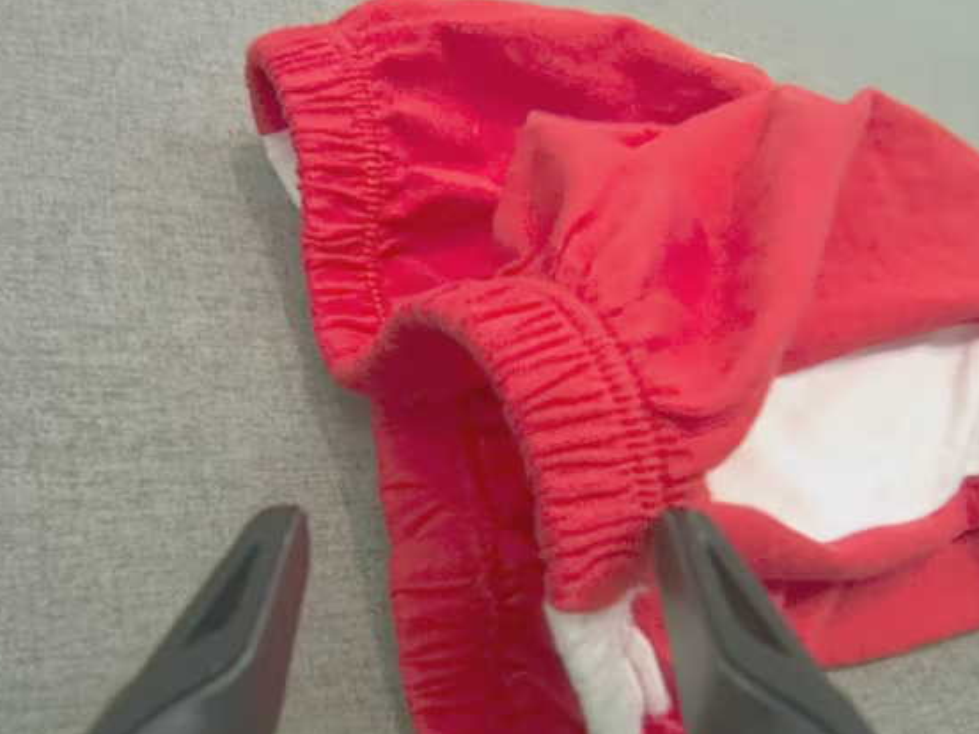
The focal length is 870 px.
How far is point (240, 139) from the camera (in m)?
0.19
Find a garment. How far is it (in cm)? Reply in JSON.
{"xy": [689, 288], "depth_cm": 13.1}
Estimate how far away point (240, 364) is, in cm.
15.7
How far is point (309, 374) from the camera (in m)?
0.16
